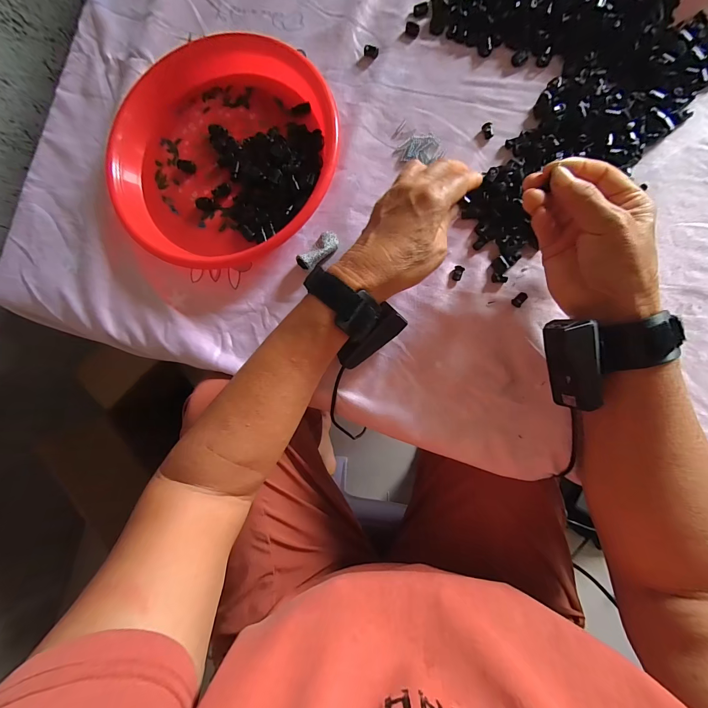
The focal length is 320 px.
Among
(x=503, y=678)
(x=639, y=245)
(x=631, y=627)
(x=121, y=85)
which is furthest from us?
(x=121, y=85)

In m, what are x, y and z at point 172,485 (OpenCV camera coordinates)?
(-0.135, 0.098, 0.241)

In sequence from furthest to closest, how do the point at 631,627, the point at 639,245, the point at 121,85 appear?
the point at 121,85, the point at 631,627, the point at 639,245

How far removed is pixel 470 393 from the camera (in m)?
0.311

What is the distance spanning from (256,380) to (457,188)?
0.737 feet

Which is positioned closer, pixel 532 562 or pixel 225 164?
pixel 532 562

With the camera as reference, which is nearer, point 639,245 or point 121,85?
point 639,245

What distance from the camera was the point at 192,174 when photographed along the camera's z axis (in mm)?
366

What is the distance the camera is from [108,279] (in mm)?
365

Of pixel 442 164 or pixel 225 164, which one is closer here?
pixel 442 164

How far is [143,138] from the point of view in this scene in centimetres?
36.7

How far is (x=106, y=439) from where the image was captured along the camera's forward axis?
65.2 centimetres

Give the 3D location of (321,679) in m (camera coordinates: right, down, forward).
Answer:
(-0.018, 0.186, 0.184)

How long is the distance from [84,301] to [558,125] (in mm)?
526

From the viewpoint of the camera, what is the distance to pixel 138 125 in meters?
0.360

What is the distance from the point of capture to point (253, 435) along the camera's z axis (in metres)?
0.250

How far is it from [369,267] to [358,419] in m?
0.152

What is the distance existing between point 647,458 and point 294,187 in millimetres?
385

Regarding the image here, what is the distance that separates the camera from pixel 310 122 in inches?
13.98

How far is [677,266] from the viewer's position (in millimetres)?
297

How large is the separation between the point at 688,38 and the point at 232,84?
0.455 metres

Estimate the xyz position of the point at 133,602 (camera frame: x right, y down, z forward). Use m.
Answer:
(-0.119, 0.134, 0.175)

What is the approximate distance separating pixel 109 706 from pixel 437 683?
177mm
